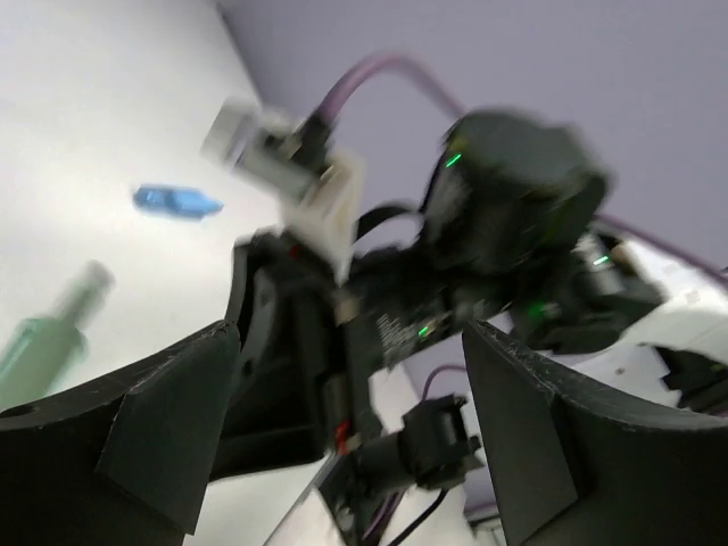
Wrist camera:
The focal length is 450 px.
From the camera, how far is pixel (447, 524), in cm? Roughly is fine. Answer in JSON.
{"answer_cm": 69}

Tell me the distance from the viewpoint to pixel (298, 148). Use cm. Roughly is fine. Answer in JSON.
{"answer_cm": 17}

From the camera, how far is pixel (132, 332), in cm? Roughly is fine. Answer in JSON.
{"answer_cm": 32}

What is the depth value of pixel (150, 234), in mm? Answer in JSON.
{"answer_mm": 385}

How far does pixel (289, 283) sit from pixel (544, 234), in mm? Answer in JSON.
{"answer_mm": 117}

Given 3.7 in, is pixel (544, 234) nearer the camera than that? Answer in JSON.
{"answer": false}

